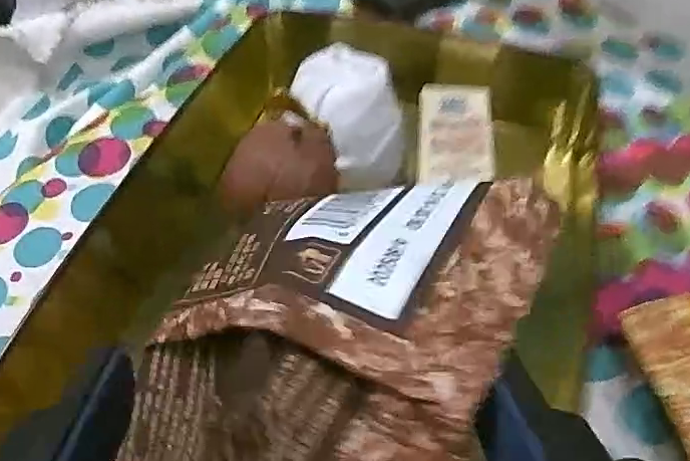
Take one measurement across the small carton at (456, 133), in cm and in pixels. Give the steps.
Real span ≈ 3.1 cm
Endpoints: (417, 133), (493, 133)
Span in pixels = 493 - 417 = 76 px
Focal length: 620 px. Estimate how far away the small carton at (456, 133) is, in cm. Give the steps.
Distance from the camera = focal length × real span / span in pixels = 620 × 3.1 / 76 = 25.3 cm
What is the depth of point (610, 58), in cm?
32.7
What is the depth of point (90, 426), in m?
0.091
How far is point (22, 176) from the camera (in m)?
0.298
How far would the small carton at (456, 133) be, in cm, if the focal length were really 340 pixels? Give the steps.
Distance from the camera = focal length × real span / span in pixels = 340 × 3.1 / 76 = 13.9 cm
